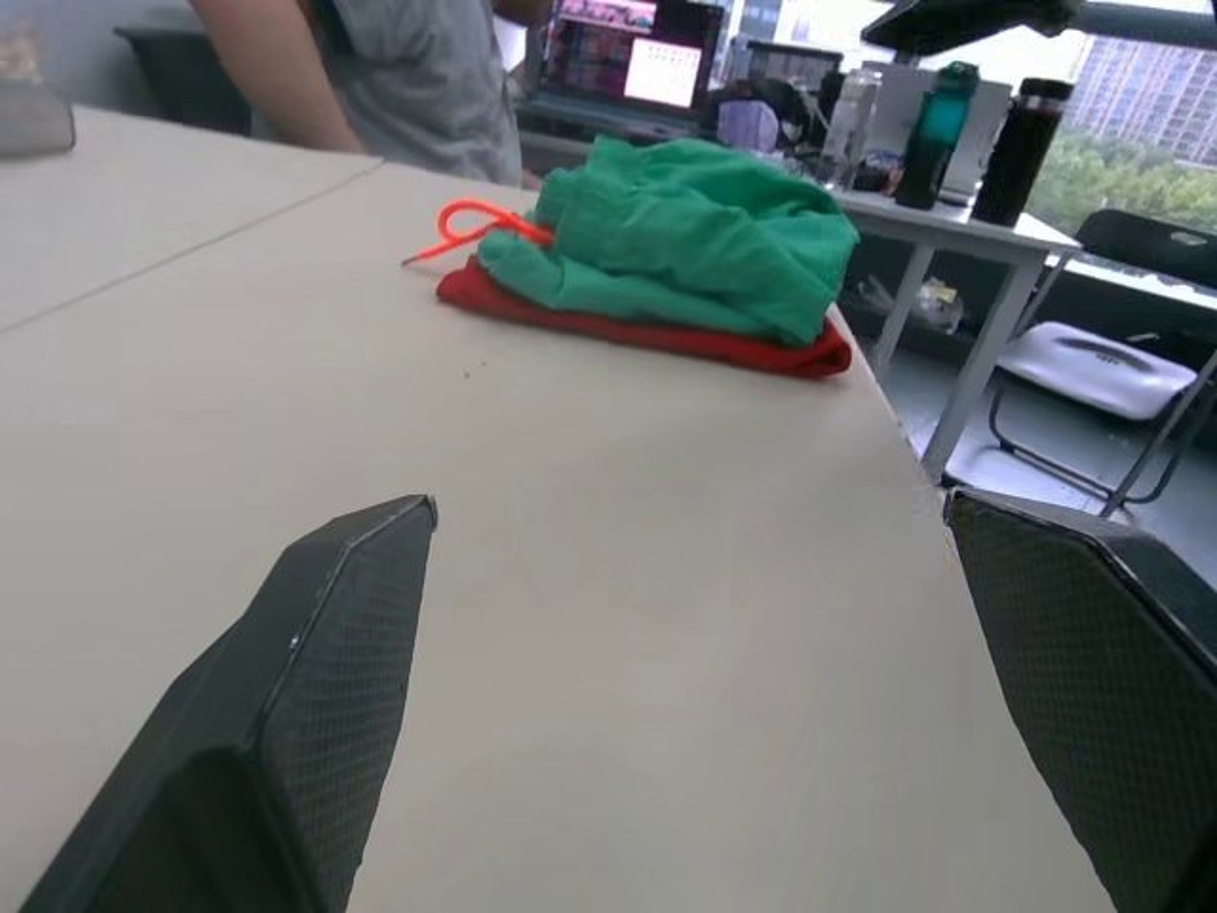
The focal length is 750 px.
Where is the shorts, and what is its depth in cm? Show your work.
Position in the image: (702, 236)
Edge pixels: (532, 211), (849, 259)
Size in the image = sqrt((849 - 532)^2 + (259 - 211)^2) = 321 px
True size: about 18.2 cm
Depth = focal length * true size / size in the image = 750 * 18.2 / 321 = 42.5 cm
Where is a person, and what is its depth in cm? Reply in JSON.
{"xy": [362, 77], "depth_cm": 90.1}
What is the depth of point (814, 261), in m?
0.40
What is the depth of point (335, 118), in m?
0.83
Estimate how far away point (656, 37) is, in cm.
130.5
